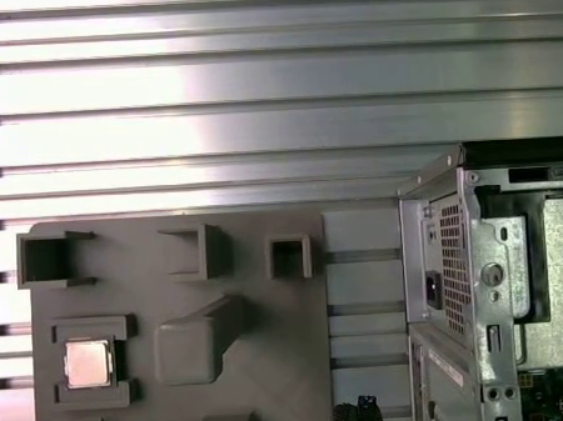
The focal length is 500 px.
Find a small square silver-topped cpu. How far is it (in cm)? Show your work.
Pixel: (86, 356)
Edges: (64, 364), (113, 364)
Span in the image = 113 - 64 = 49 px
Physical span ≈ 3.4 cm
Depth = focal length × physical span / span in the image = 500 × 3.4 / 49 = 34.7 cm
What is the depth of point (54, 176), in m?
0.375
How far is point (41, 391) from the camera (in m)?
0.360
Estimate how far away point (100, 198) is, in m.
0.376
